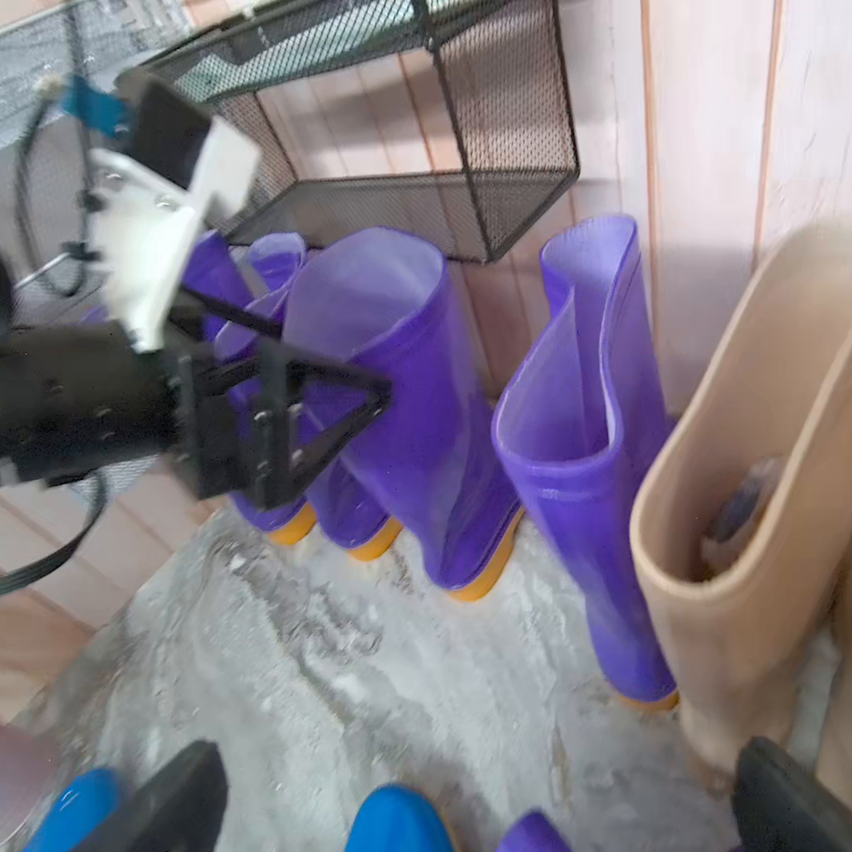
Q: If the purple rain boot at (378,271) is the target, is a rightward correction in the camera view the wrong move?
A: yes
Q: If the gripper's lateral error is its position minus the purple rain boot's, with rightward positive in the camera view, is that error negative or positive?
A: positive
